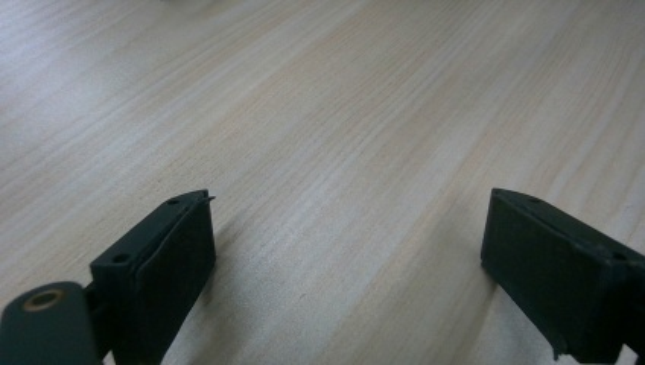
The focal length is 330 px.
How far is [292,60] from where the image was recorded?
14.5cm

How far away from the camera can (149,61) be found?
144 millimetres

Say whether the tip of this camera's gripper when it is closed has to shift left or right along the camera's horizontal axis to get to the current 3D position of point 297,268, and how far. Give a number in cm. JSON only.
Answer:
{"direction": "left", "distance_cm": 1.7}

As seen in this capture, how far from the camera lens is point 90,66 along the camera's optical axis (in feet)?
0.468

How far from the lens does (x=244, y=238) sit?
0.348 feet

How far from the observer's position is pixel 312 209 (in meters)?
0.111

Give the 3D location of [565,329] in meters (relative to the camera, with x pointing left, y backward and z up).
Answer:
(-0.049, -0.066, -0.029)

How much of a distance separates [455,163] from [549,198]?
0.110 ft

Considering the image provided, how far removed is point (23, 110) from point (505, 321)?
0.189m

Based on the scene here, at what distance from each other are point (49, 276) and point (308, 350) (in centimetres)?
8.2

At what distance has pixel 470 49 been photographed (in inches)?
5.88

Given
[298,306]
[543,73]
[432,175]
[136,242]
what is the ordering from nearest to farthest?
[136,242] → [298,306] → [432,175] → [543,73]

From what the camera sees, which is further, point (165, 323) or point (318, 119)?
point (318, 119)

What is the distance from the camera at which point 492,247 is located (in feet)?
0.287

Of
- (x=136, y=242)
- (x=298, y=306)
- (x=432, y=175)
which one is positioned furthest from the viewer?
(x=432, y=175)

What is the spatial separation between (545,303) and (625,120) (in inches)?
4.19

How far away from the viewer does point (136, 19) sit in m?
0.158

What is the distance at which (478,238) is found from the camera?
0.350 ft

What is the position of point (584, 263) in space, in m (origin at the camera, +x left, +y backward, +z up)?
(-0.049, -0.061, -0.015)

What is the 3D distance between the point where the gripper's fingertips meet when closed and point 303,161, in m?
0.023

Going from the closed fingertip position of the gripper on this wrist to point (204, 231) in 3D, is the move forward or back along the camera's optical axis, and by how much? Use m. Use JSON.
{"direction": "back", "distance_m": 0.033}

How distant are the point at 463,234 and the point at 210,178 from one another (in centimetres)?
8.8

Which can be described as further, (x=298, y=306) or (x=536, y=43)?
(x=536, y=43)

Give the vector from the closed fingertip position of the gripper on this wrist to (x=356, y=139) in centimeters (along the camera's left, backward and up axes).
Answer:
(-0.3, -1.1, 2.4)

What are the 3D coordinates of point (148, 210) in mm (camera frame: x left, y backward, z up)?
(58, -110, -9)

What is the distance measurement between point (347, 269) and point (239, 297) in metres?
0.033
